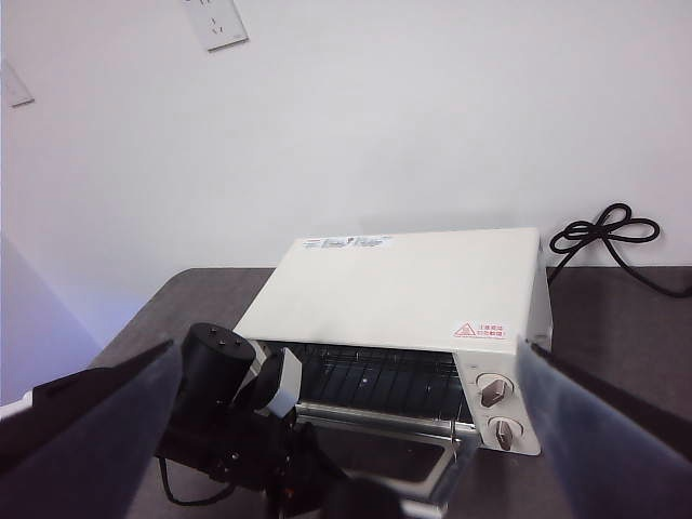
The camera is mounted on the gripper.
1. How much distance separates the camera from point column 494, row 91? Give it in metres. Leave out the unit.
0.689
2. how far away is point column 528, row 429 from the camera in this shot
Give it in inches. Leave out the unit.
21.1
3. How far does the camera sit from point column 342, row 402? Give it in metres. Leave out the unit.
0.675
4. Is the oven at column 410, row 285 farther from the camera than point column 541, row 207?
No.
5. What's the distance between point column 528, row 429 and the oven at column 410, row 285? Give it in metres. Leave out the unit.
0.204
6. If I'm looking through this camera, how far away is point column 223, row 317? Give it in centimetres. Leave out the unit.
100.5
